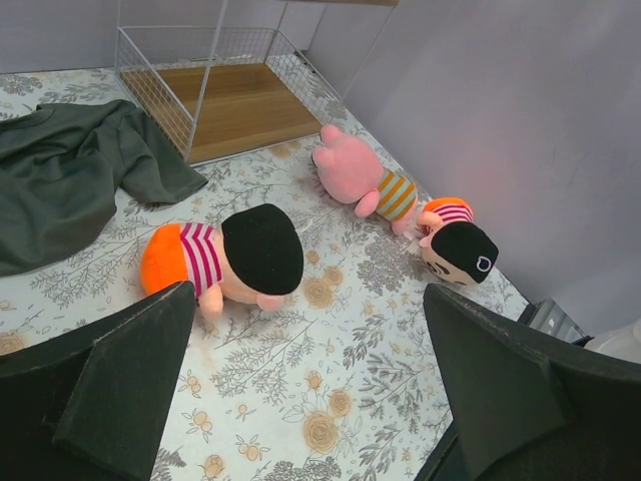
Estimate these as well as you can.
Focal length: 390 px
Sideways adjustment for the dark grey garment at <70, 180> (m)?
Answer:
0.269 m to the left.
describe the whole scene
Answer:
A wrist camera looks down at a pale floral surface beside a plain grey wall, with the gripper's dark fingers at the bottom left and right. Two plush dolls with black heads and orange and striped clothes lie on it, along with a pink plush in a striped outfit. A dark cloth is bunched up on the left, and a white wire rack with a wooden base stands at the back.
Left or right of the gripper: the black-haired doll at <250, 251>?
Answer:
Left.
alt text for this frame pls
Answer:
Three plush toys and a dark cloth lie on a floral-patterned surface in front of a robot gripper.
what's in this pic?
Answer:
A gripper's two dark fingers reach over a flower-print surface with three soft toys, a crumpled dark grey-green cloth and a white wire rack with a wooden base.
